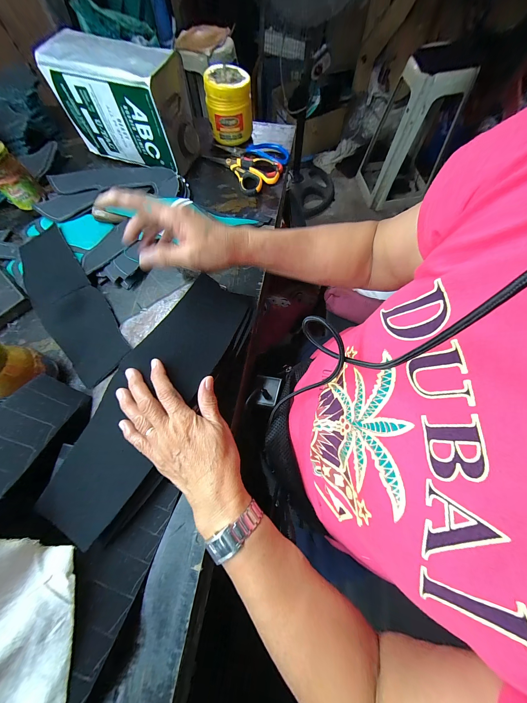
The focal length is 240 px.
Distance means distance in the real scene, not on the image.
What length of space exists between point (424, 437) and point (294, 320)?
1.782ft

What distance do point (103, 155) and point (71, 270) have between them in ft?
1.086

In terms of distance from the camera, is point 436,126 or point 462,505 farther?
point 436,126

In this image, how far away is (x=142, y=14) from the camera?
4.520 feet

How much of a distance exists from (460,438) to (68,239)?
63.1 centimetres

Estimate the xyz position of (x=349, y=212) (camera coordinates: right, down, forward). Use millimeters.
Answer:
(513, -822, 1444)

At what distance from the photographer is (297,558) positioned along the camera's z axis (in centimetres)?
23.4

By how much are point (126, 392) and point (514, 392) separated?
327 mm

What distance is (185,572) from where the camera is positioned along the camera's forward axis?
10.75 inches

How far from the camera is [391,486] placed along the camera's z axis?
0.582 feet

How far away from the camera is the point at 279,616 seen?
19.9 centimetres

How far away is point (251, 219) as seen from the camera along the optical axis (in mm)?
467

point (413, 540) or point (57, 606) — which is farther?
point (57, 606)

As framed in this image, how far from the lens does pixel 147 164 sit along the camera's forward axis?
0.522 metres

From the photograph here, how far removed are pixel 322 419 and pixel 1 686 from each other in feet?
1.108

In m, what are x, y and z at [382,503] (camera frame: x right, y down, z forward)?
(0.088, 0.112, 0.180)

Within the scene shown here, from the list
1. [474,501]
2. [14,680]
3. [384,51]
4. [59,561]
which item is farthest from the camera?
[384,51]

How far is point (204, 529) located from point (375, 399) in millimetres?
197

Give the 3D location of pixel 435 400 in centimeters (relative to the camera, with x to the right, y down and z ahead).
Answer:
(12.0, 3.4, 17.0)

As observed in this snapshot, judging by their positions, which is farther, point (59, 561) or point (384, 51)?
point (384, 51)

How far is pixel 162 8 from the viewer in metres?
1.410

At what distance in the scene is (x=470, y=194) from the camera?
7.04 inches

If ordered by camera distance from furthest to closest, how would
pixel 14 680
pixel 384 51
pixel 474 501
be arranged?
pixel 384 51 → pixel 14 680 → pixel 474 501
